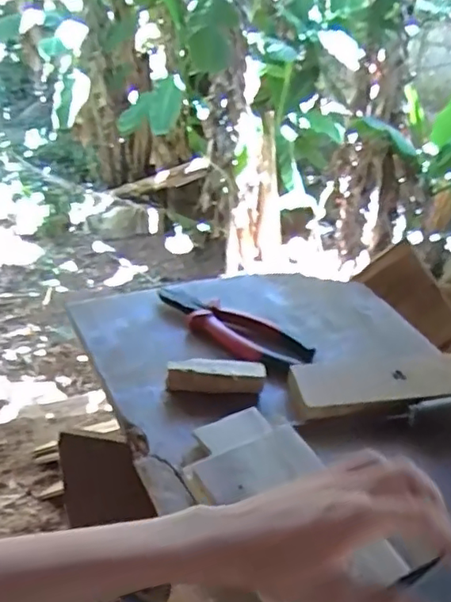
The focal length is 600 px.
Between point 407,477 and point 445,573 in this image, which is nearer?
point 407,477

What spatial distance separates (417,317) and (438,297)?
37 millimetres

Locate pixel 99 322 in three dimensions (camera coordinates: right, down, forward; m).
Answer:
(-0.137, 0.024, 0.654)

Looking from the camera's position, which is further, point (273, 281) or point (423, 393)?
point (273, 281)

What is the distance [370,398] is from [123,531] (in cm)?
29.7

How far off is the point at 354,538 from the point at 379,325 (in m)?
0.403

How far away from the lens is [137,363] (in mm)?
593

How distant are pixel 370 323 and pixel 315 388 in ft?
0.540

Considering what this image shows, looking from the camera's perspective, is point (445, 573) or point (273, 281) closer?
point (445, 573)

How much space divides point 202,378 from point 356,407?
143 millimetres

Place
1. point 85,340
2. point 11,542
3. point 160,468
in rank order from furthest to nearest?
point 85,340, point 160,468, point 11,542

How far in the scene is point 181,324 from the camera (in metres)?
0.643

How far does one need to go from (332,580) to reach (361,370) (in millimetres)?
311

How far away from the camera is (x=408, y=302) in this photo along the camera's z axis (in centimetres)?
77.7

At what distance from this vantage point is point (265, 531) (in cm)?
30.8

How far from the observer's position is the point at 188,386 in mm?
553

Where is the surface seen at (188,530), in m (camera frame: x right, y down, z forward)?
(-0.020, 0.123, 0.317)

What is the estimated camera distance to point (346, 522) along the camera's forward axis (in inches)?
11.94

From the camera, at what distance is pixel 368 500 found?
1.017 feet

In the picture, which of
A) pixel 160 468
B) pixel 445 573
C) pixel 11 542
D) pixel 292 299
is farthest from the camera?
pixel 292 299

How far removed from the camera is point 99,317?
0.661m

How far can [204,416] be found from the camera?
0.531 m

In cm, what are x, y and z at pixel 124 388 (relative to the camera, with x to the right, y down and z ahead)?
(-9.5, 8.3, 56.7)
